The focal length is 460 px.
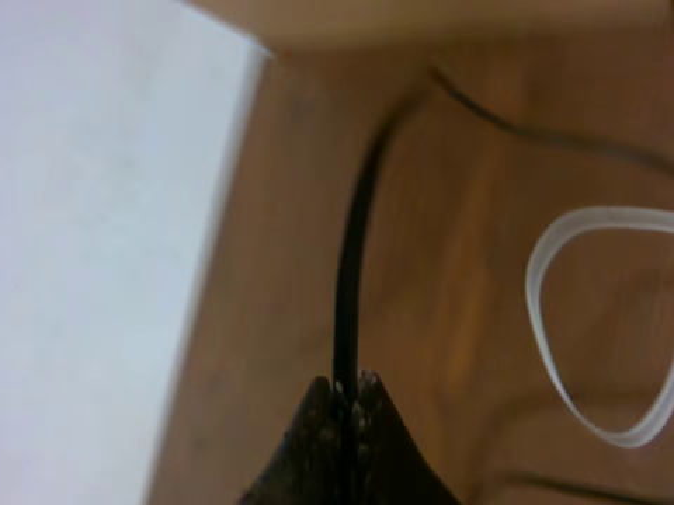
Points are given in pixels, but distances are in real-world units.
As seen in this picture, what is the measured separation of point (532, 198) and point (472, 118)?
3.11 inches

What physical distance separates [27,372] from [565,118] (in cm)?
52.6

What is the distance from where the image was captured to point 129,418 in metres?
0.541

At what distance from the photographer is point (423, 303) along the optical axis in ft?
1.149

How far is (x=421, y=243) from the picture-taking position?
357 mm

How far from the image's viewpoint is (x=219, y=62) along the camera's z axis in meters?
0.516

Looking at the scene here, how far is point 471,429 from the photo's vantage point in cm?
31.5

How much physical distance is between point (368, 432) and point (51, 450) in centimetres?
55.1

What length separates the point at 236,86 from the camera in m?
0.536

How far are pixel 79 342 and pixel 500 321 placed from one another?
42.3cm

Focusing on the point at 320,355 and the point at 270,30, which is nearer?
the point at 320,355

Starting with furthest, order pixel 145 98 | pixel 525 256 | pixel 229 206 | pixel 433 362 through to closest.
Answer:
1. pixel 229 206
2. pixel 145 98
3. pixel 433 362
4. pixel 525 256

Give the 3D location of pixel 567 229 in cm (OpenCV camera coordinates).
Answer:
(14.7, -1.5, 29.1)

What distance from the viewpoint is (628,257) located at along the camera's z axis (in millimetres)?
268

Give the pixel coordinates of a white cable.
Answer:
(632, 215)

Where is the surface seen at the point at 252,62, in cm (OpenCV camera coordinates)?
(-9.9, -22.1, 52.5)

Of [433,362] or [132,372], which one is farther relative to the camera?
[132,372]

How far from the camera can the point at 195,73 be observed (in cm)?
50.1
